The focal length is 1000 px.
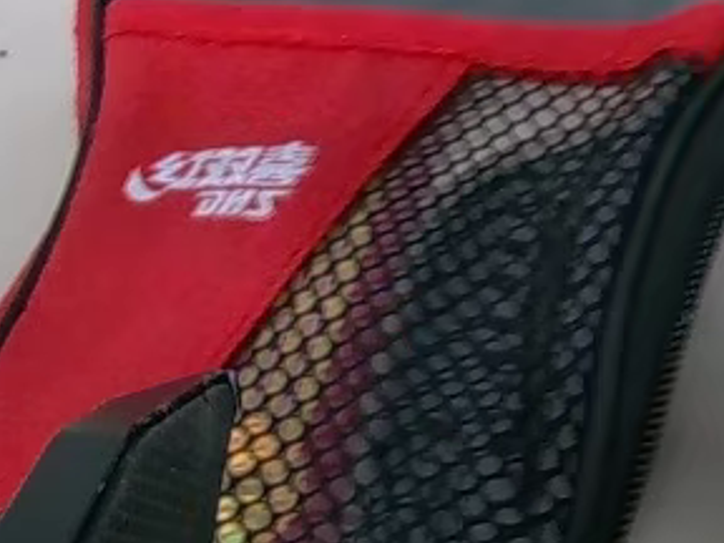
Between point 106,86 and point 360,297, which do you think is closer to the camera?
point 360,297

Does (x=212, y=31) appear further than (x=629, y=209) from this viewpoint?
Yes

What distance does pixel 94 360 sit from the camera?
0.165 m

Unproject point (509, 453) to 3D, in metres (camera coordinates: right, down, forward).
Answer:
(0.019, 0.024, 0.128)

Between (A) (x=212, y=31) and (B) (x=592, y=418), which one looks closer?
(B) (x=592, y=418)

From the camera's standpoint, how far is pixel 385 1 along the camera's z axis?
18.8 cm

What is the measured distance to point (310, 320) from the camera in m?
0.152

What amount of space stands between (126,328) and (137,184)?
2.9cm

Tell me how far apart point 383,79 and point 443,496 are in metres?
0.079

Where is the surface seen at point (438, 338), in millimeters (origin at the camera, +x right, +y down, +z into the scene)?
(11, 10, 143)

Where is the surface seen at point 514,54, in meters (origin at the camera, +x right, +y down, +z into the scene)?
(0.026, -0.037, 0.170)

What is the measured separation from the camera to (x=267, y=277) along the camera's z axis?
6.19 inches

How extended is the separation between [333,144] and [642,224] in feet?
0.176

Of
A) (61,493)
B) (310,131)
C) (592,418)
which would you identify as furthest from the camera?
(310,131)

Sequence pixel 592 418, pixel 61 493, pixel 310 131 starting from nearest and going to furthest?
1. pixel 61 493
2. pixel 592 418
3. pixel 310 131

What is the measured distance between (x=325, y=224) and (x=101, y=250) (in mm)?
43

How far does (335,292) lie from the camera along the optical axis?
6.04 inches

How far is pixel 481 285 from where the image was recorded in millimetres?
146

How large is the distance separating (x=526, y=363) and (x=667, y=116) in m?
0.047

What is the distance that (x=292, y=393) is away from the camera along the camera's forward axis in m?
0.147

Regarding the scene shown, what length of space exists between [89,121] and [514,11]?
0.277 ft

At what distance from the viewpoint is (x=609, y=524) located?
0.402 feet

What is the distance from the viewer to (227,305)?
6.20 inches
